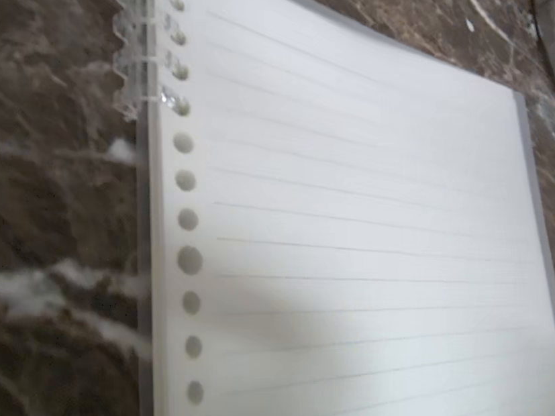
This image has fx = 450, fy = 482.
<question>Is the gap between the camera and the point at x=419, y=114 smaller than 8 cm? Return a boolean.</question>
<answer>False</answer>
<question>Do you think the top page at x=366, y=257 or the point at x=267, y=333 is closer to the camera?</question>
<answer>The point at x=267, y=333.</answer>
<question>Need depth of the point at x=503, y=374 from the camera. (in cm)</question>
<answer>It's about 17.3 cm away.</answer>
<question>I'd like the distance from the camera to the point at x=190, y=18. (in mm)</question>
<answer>It's roughly 142 mm from the lens.</answer>
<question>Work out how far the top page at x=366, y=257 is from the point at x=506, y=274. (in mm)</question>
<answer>approx 82 mm</answer>
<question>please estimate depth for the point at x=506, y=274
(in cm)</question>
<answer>19.1 cm, roughly.</answer>
